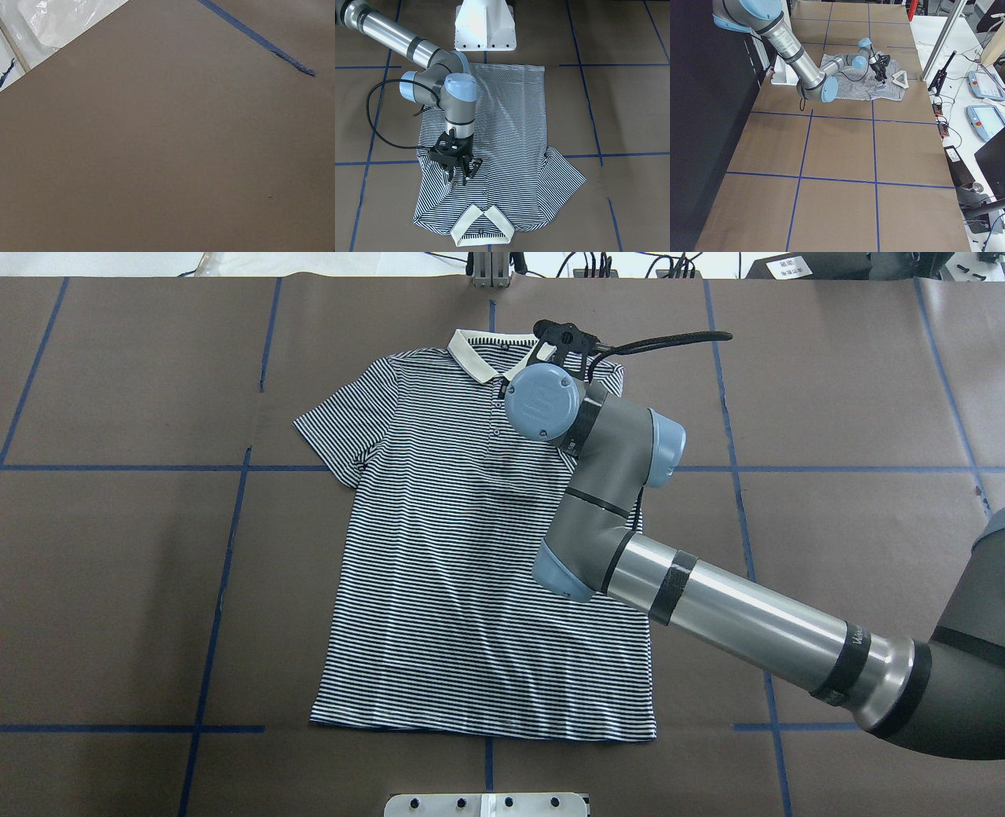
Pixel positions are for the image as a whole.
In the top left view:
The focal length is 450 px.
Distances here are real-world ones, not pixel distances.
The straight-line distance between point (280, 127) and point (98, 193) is 8.4 in.
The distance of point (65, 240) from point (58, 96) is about 7.2 in.
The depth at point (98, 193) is 19.2 in.
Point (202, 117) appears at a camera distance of 20.6 in.
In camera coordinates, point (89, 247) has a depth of 18.1 in.
